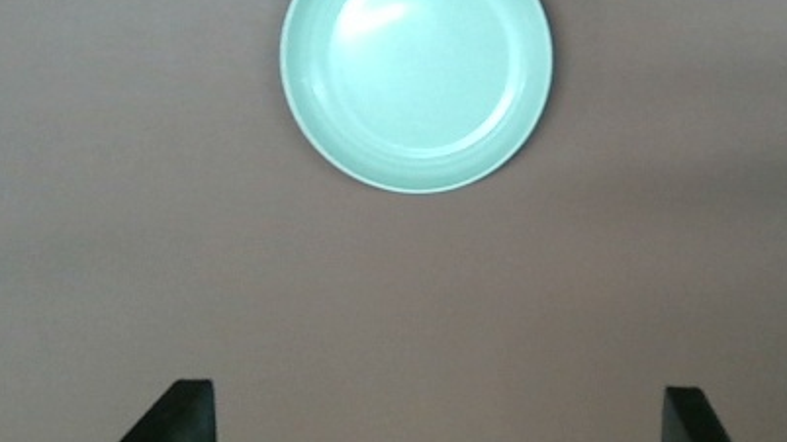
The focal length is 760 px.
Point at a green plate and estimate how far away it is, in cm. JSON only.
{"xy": [414, 32], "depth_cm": 57.8}
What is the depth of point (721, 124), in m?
0.593
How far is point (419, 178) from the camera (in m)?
0.583
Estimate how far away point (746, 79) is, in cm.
58.7
